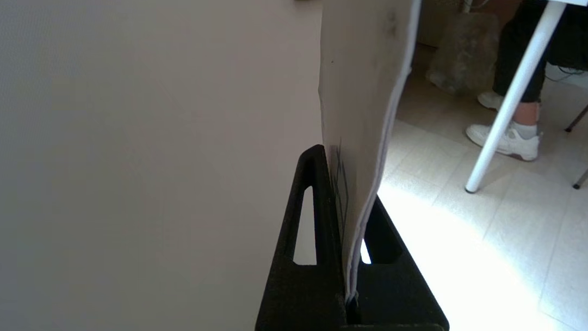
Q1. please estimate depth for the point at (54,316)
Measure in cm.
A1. Roughly 35.8 cm

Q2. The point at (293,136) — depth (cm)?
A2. Roughly 45.1 cm

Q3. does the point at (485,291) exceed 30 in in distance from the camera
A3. Yes

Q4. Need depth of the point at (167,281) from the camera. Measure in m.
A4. Roughly 0.439 m

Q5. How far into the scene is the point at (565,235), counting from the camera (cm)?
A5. Roughly 120.4 cm

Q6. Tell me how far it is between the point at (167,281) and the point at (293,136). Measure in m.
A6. Roughly 0.239 m

